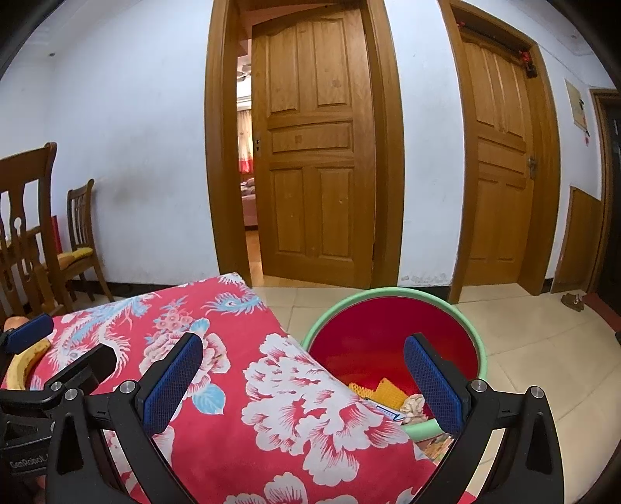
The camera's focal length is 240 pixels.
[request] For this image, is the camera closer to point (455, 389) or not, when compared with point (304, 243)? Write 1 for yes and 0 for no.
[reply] 1
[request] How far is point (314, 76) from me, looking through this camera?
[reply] about 1.13 m
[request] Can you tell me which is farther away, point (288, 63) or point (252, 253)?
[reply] point (252, 253)
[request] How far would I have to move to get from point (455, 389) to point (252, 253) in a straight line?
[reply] about 2.16 m
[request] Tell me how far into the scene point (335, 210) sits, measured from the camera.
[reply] about 1.43 m
